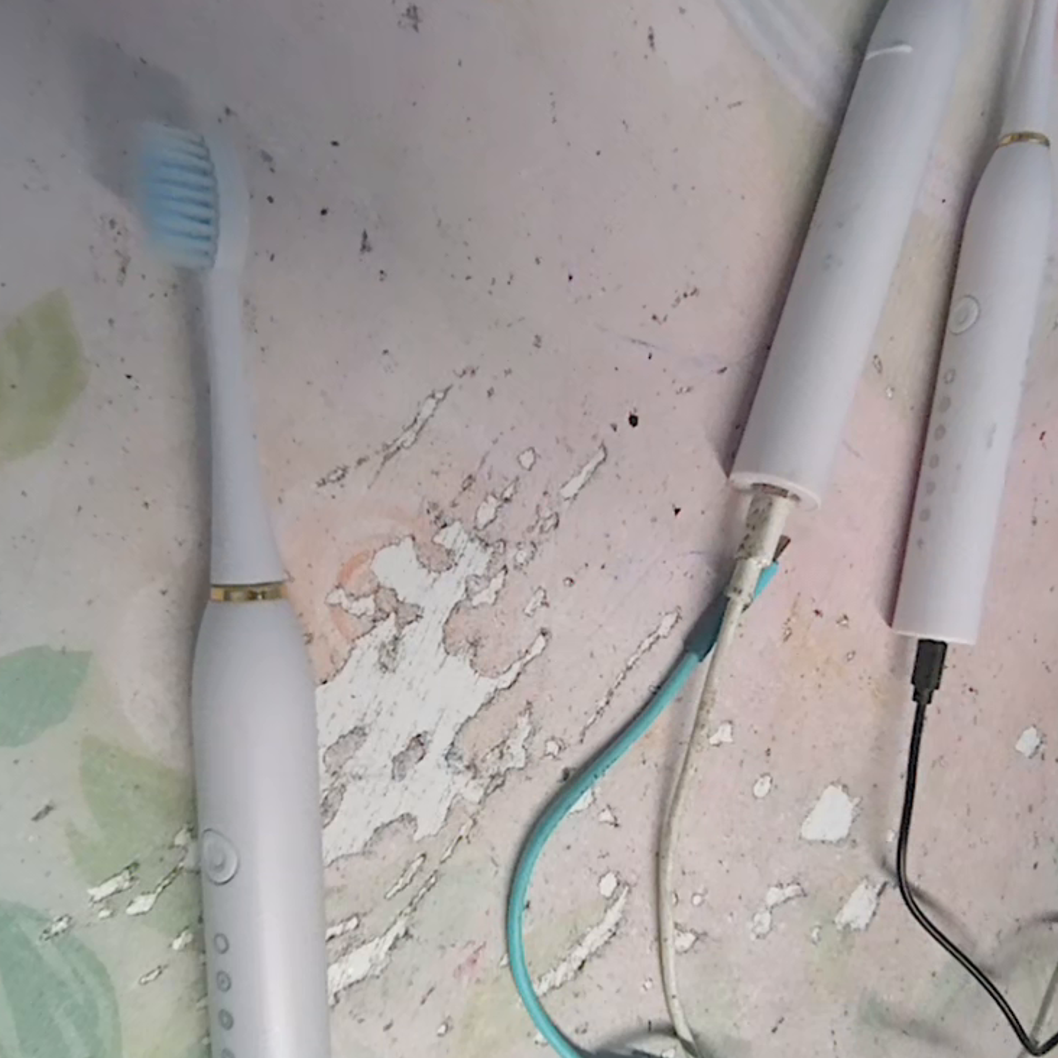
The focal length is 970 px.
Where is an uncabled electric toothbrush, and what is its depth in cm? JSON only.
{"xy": [256, 727], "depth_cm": 18.4}
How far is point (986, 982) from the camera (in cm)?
35.6
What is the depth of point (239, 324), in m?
0.18
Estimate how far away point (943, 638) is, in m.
0.30
